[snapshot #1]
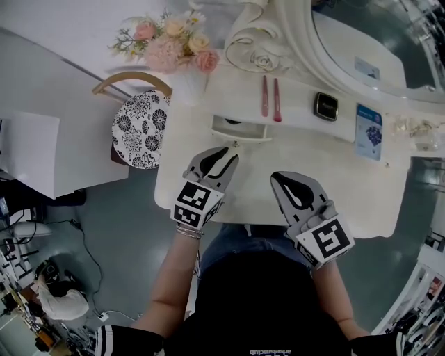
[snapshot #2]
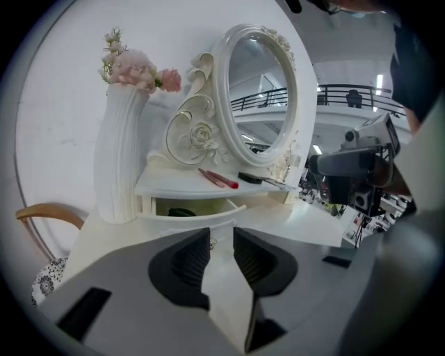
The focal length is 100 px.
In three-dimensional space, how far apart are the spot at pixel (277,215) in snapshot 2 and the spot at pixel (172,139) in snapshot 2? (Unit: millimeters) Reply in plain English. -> Straight-line distance, the spot at pixel (277,215) in snapshot 2 to the spot at pixel (172,139) in snapshot 2: 414 millimetres.
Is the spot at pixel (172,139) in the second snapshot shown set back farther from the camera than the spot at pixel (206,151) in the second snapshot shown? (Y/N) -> N
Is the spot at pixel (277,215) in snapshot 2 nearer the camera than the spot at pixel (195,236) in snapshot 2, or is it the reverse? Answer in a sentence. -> Between the spot at pixel (277,215) in snapshot 2 and the spot at pixel (195,236) in snapshot 2, the one that comes first in depth is the spot at pixel (195,236) in snapshot 2.
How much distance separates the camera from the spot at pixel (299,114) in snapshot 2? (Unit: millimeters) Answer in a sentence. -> Relative to the camera, the spot at pixel (299,114) in snapshot 2 sits at a depth of 482 millimetres.
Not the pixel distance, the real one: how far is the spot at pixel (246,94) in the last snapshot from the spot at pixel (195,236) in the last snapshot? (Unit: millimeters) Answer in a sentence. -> In the real scene, the spot at pixel (246,94) in the last snapshot and the spot at pixel (195,236) in the last snapshot are separated by 5374 millimetres, point to point.
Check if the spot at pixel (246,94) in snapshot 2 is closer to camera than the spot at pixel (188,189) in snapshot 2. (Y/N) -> N
